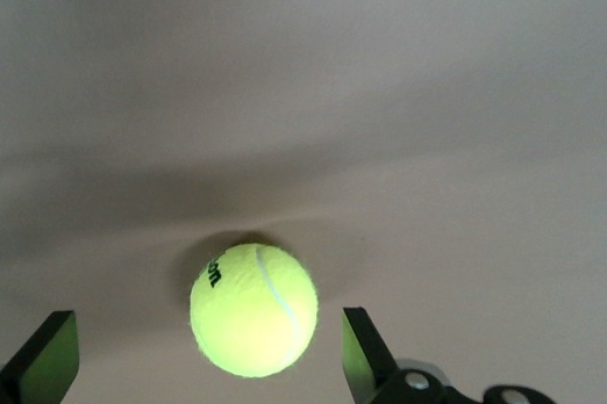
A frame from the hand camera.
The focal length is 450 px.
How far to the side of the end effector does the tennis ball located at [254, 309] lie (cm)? 1.8 right
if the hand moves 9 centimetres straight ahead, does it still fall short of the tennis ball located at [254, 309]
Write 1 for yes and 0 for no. 0
